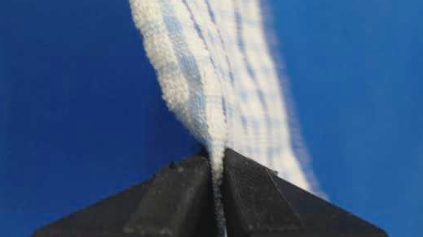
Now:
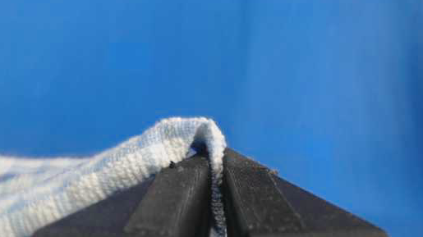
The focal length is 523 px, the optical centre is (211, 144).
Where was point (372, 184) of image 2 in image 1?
out of view
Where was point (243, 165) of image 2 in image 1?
on the gripper
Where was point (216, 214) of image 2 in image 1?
moved
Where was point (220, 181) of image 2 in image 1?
moved
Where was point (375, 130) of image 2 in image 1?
out of view
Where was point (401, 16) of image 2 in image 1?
out of view
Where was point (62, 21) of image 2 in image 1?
out of view
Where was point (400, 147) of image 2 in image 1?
out of view
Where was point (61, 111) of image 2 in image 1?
out of view
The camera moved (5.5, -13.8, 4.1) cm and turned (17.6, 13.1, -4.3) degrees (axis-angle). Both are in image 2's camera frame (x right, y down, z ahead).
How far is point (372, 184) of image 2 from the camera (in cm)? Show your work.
Same point in image 1: out of view, so can't triangulate
Depth by eye ≈ 35.5 cm
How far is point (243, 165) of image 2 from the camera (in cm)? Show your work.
Same point in image 1: it moves with the camera, so can't triangulate
Depth by eye ≈ 14.2 cm
